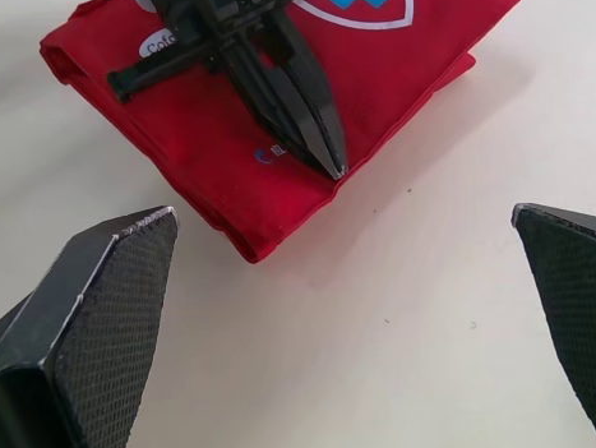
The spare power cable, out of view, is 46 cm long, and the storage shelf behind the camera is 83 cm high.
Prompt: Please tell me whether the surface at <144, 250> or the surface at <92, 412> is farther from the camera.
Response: surface at <144, 250>

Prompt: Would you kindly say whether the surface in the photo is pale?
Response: Yes, the surface is pale.

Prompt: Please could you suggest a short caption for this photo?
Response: Black tool on folded red fabric

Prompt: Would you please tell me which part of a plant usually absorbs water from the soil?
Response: The roots

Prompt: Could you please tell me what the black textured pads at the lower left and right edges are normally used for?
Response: Gripping objects

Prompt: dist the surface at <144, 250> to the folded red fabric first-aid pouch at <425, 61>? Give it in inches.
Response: 7.6

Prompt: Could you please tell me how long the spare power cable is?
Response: 46 cm

